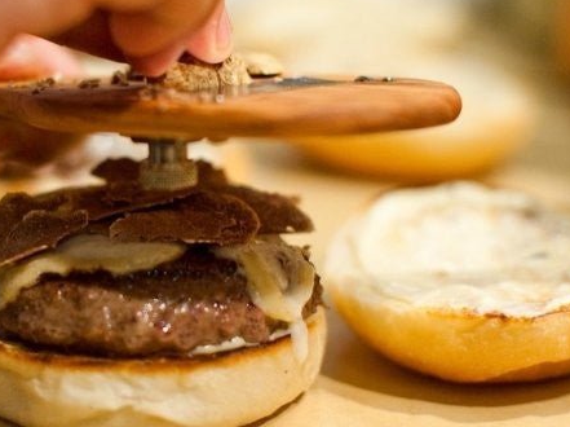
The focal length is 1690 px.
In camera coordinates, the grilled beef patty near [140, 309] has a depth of 47 centimeters.
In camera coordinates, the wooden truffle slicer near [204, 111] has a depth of 43 centimeters.
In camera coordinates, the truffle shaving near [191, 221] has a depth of 49 centimeters.
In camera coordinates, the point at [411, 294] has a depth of 52 centimeters.
